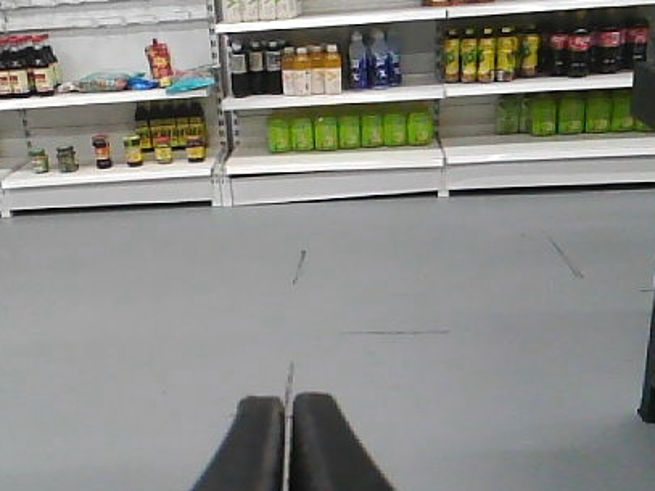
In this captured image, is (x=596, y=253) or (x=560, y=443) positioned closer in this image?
(x=560, y=443)

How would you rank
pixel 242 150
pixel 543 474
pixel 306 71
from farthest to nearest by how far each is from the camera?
pixel 242 150, pixel 306 71, pixel 543 474

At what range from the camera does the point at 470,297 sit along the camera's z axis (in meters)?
2.366

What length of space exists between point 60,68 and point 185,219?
3.279ft

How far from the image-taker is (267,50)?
323.7 cm

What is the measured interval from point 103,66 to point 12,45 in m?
0.402

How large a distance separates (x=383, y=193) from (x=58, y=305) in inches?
55.13

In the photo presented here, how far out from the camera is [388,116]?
336.0 centimetres

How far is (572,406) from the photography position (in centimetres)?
181.2

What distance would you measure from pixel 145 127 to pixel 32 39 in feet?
1.954

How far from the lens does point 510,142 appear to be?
3.390 meters

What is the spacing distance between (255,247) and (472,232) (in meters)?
0.777

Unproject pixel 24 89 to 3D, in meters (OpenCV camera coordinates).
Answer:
(-1.256, -0.648, 3.255)

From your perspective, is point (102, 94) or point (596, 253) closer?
point (596, 253)

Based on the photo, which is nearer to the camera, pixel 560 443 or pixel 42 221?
pixel 560 443

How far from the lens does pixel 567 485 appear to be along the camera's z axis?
1.562m

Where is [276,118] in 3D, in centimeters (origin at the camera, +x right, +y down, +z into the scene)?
(-22.1, -53.9, 336.7)

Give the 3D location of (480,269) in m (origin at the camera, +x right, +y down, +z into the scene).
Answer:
(0.481, 0.077, 2.549)

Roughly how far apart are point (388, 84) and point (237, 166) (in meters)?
0.705

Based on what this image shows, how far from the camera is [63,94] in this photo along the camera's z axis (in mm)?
3270

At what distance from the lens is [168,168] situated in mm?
3328

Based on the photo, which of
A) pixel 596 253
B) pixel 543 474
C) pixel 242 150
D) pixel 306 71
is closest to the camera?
pixel 543 474

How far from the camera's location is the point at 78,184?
326.0cm
